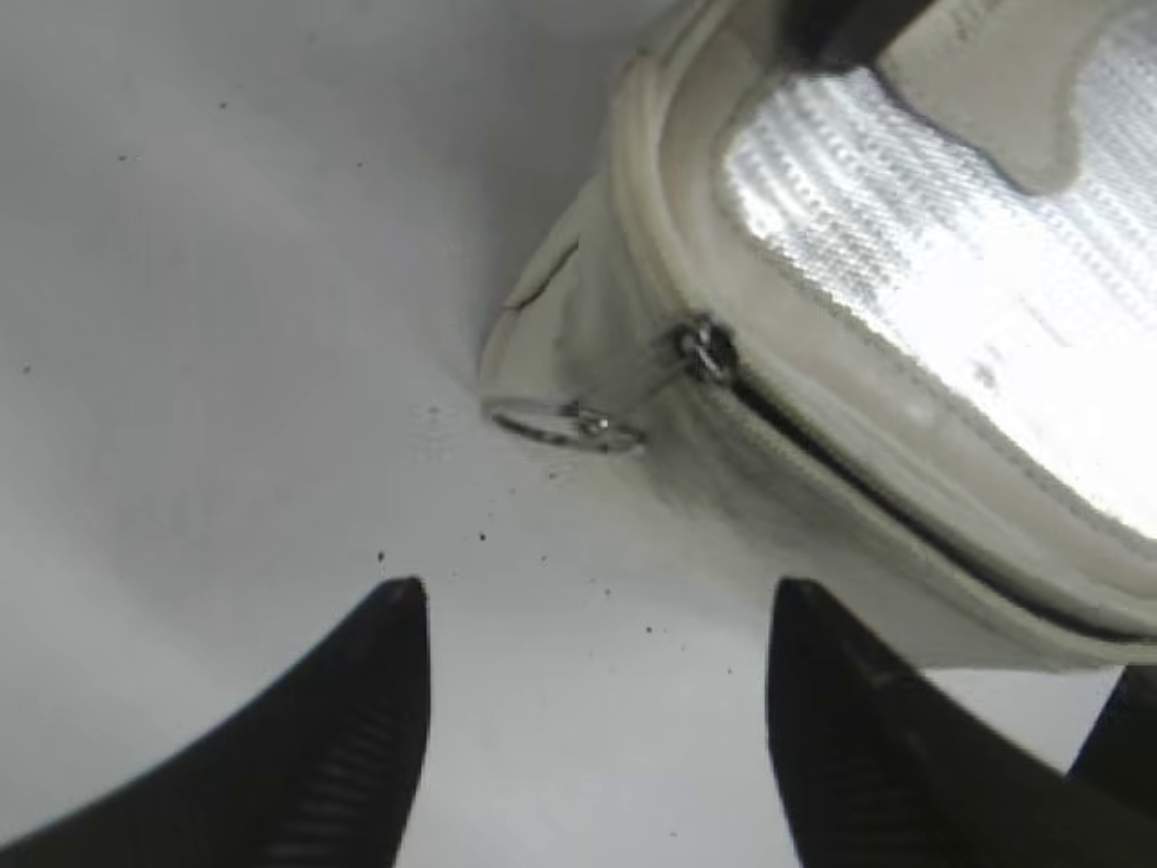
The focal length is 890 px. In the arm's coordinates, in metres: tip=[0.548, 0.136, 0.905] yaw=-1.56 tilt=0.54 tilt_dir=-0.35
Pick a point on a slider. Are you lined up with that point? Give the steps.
Slider: at (704, 349)
Going straight down, the gripper lands at: (487, 586)
Gap right in the picture ≈ 0.015 m
Gap up in the picture ≈ 0.045 m
Picture right, in the arm's axes = (cos(yaw), sin(yaw)) = (cos(-1.56), sin(-1.56)) = (0.011, -1.000)
Picture up, in the arm's axes = (-sin(yaw), cos(yaw)) = (1.000, 0.011)
Move = gap right × picture right + gap up × picture up = 0.015 × (0.011, -1.000) + 0.045 × (1.000, 0.011) = (0.045, -0.015) m
Target = tip + move = (0.548, 0.136) + (0.045, -0.015) = (0.593, 0.121) m
Length of the move = √(0.045² + (-0.015)²) = 0.047 m
Lined up (within 0.02 m)? 0.047 ≥ 0.02, so no
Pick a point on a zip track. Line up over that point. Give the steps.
Zip track: at (904, 516)
Going straight down, the gripper lands at: (487, 586)
Gap right in the picture ≈ 0.047 m
Gap up in the picture ≈ 0.021 m
Picture right, in the arm's axes = (cos(yaw), sin(yaw)) = (cos(-1.56), sin(-1.56)) = (0.011, -1.000)
Picture up, in the arm's axes = (-sin(yaw), cos(yaw)) = (1.000, 0.011)
Move = gap right × picture right + gap up × picture up = 0.047 × (0.011, -1.000) + 0.021 × (1.000, 0.011) = (0.022, -0.047) m
Target = tip + move = (0.548, 0.136) + (0.022, -0.047) = (0.570, 0.089) m
Length of the move = √(0.022² + (-0.047)²) = 0.052 m
Lined up before moving (within 0.02 m)? 0.052 ≥ 0.02, so no
